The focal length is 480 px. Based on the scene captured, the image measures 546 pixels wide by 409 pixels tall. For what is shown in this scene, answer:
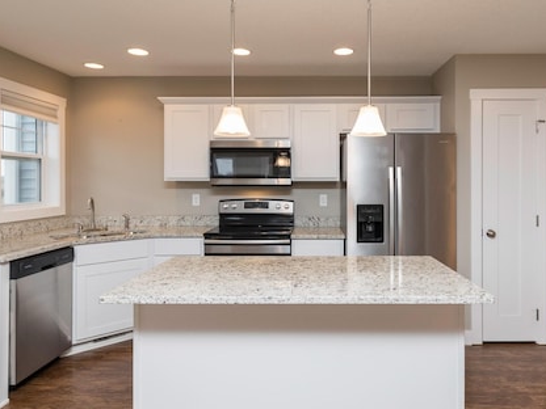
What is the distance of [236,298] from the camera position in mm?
1790

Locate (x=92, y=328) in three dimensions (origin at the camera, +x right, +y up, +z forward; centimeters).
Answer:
(-143, -99, 395)

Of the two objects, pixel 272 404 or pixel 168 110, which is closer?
pixel 272 404

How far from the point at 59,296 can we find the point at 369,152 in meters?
2.64

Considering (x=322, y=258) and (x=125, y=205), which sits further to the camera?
(x=125, y=205)

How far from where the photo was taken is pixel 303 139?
14.8 feet

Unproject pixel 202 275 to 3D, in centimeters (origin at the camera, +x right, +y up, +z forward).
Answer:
(-31, -32, 221)

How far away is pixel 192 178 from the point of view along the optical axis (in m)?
4.65

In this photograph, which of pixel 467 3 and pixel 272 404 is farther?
pixel 467 3

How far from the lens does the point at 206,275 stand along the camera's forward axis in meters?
2.21

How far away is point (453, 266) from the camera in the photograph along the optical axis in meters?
3.91

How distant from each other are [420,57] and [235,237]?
2210 millimetres

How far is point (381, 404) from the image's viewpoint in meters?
2.06

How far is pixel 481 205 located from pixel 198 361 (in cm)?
280

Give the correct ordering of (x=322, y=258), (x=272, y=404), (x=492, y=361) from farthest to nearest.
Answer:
(x=492, y=361), (x=322, y=258), (x=272, y=404)

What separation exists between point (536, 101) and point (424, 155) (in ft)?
3.33

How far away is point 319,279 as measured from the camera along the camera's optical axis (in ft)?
6.83

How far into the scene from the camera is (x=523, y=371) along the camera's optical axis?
3240 millimetres

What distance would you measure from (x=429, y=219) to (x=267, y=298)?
8.26 feet

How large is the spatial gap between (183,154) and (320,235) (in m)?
1.54

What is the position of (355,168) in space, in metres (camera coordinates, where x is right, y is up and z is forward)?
(0.70, 0.30, 4.03)

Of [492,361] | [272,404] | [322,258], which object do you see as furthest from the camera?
[492,361]

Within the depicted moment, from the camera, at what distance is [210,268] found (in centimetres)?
242
